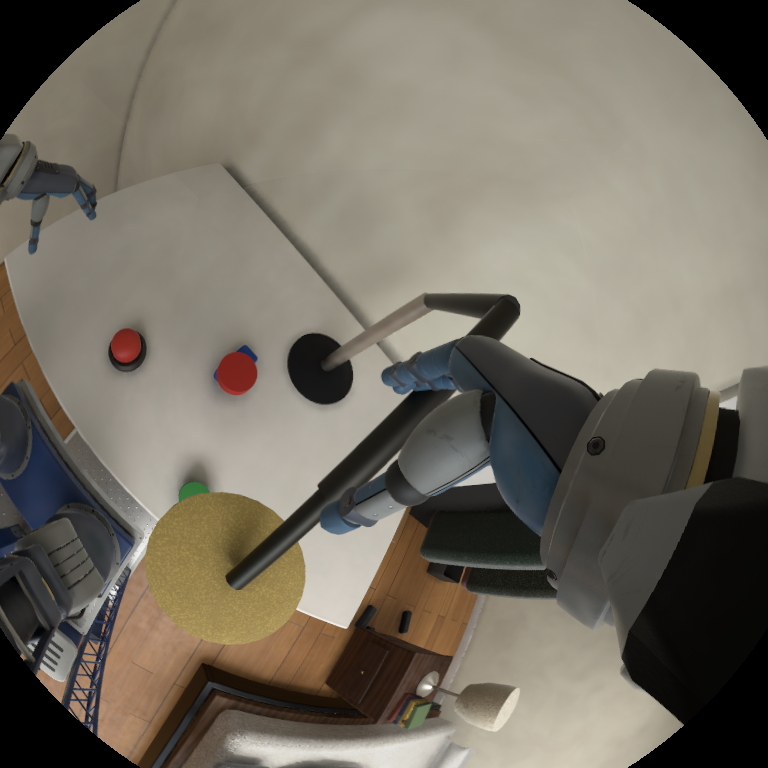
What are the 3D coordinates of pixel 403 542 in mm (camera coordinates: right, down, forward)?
(152, 1238, 1893)

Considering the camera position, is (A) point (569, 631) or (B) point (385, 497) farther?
(A) point (569, 631)

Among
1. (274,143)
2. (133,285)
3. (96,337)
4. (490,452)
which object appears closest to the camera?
(490,452)

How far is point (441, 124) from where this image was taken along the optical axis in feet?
1.371

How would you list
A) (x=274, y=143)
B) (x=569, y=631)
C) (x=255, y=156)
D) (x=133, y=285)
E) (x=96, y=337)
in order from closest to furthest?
1. (x=96, y=337)
2. (x=133, y=285)
3. (x=274, y=143)
4. (x=255, y=156)
5. (x=569, y=631)

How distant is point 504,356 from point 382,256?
72.7 centimetres

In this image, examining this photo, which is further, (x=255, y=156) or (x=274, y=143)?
(x=255, y=156)

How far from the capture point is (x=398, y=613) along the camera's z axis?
1.618 metres

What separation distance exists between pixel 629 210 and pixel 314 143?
2.707 ft

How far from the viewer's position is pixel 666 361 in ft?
1.629

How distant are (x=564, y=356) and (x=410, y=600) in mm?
2146

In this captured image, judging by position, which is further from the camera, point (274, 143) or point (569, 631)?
point (569, 631)

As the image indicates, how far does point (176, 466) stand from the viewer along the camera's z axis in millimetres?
404

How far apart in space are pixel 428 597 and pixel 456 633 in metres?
0.794

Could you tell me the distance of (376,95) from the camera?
0.403 meters

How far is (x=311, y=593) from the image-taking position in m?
0.493

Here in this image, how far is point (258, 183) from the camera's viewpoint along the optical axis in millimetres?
679

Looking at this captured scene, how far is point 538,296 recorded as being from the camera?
0.606m

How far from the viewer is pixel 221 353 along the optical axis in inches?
21.07

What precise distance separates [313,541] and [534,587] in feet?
5.170

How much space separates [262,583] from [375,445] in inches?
6.68

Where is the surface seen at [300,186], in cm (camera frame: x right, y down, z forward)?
(-25.2, -59.5, 65.0)

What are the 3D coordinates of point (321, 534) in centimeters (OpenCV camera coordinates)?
(-14.8, 35.6, 57.0)
